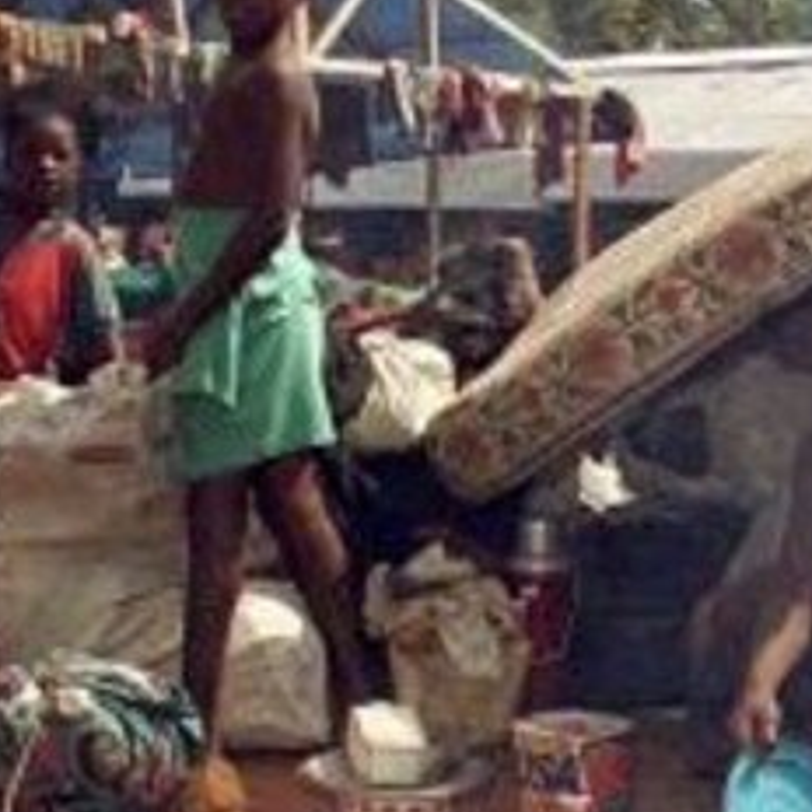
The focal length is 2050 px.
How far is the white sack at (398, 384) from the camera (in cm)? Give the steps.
Opposite edges: (390, 330), (390, 452)
Actual size ≈ 29.8 cm
Size in pixels = 452 - 330 = 122 px
Distance = focal length * actual size / size in pixels = 2050 * 29.8 / 122 = 500.7 cm
